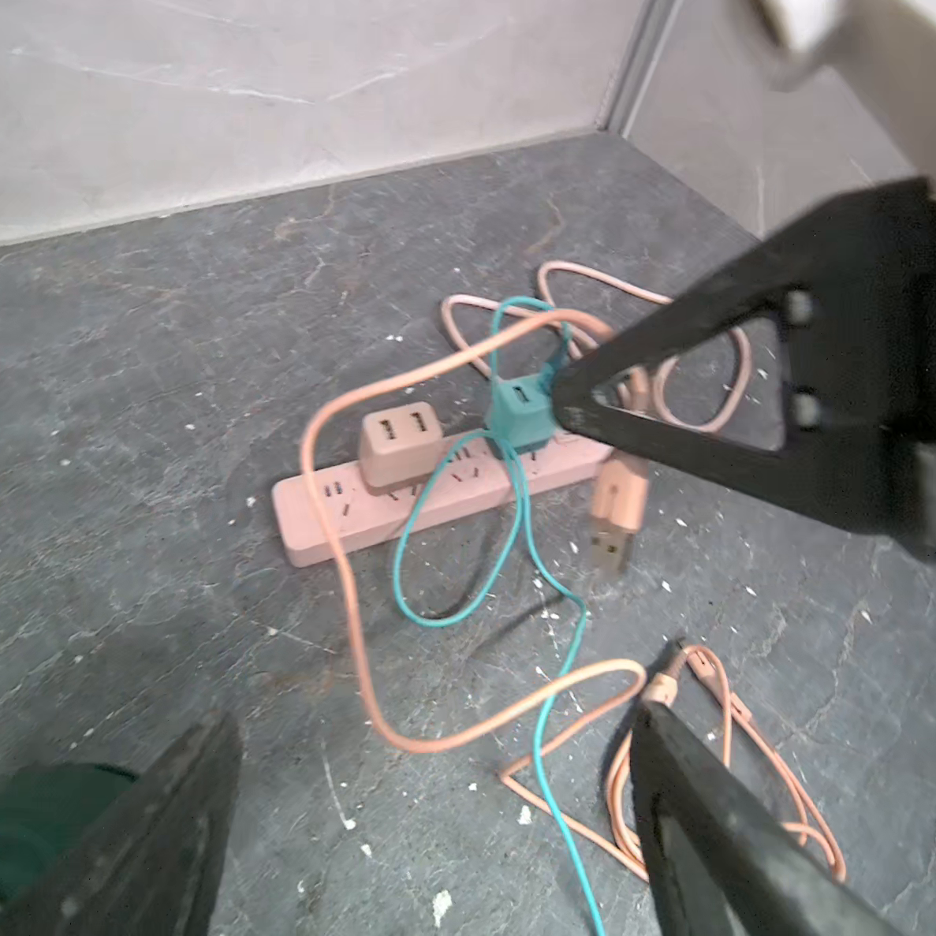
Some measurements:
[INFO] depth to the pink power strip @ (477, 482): 33 cm
